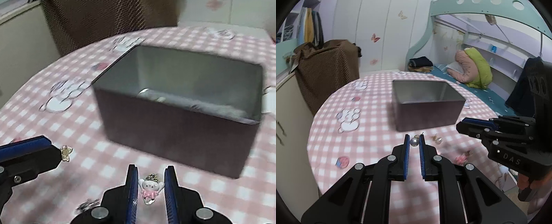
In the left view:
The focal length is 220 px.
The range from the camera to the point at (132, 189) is 10 centimetres.
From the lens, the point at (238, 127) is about 14 centimetres away.
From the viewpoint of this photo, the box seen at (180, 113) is 16 centimetres away.
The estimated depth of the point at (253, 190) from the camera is 16 centimetres.
